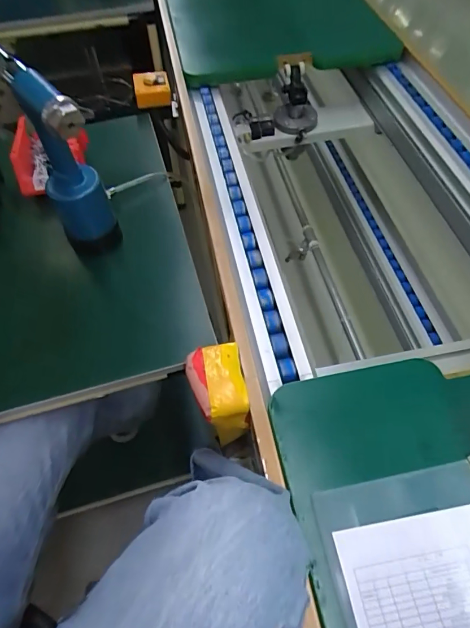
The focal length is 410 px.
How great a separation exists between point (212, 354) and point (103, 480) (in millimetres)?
1057

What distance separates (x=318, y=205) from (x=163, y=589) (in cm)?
173.0

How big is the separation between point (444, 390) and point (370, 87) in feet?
2.675

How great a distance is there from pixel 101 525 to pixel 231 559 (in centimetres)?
93.6

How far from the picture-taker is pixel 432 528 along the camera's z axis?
38.7 centimetres

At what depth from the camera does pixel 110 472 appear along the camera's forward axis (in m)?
1.344

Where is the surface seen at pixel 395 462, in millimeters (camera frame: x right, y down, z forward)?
(166, 154, 420)

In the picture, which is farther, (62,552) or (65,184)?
(62,552)

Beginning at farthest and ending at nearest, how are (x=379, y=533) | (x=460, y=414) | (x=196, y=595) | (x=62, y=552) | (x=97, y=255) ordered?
(x=62, y=552), (x=97, y=255), (x=460, y=414), (x=379, y=533), (x=196, y=595)

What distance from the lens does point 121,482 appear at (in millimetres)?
1335

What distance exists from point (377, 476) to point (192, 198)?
831 millimetres

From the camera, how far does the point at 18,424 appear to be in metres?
0.545

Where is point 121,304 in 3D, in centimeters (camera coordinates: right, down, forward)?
(-22.3, -1.8, 79.8)

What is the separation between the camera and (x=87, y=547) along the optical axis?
101.0 centimetres

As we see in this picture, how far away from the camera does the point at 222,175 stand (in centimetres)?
78.1

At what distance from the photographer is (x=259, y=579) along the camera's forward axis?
10.21 inches

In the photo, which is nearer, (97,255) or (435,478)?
(435,478)

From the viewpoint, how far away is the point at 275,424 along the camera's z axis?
453 millimetres

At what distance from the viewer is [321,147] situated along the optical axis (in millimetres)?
1438

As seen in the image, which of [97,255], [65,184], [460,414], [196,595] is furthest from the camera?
[97,255]

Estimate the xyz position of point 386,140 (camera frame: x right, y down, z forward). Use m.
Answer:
(0.381, -0.434, 1.017)

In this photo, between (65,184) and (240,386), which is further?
(65,184)

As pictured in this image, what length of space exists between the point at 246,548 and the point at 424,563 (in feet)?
0.692
